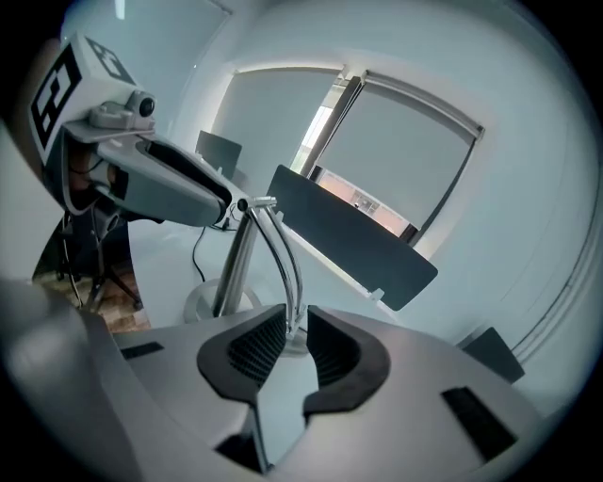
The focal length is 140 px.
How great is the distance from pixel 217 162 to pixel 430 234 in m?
1.401

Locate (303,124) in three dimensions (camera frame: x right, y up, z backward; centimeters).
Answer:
(1.9, 69.4, -74.1)

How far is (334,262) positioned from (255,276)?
343 mm

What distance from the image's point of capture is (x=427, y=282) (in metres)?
0.404

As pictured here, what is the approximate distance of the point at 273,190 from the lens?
0.683 meters

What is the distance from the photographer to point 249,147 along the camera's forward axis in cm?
97.8

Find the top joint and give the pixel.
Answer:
[256,201]

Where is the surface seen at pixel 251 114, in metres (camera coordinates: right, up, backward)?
(-0.401, 0.997, -0.904)

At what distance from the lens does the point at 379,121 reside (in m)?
0.578

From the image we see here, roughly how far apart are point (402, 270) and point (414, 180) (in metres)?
0.475

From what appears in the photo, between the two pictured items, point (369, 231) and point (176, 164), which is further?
point (369, 231)

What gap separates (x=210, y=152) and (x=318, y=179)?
0.894 meters

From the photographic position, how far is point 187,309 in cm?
19.6

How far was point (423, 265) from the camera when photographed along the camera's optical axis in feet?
1.333

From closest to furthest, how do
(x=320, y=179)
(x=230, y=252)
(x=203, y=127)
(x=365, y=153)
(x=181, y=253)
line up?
(x=230, y=252), (x=181, y=253), (x=365, y=153), (x=320, y=179), (x=203, y=127)

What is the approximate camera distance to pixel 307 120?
2.371ft

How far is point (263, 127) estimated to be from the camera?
87.8cm

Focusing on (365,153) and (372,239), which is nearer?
(372,239)
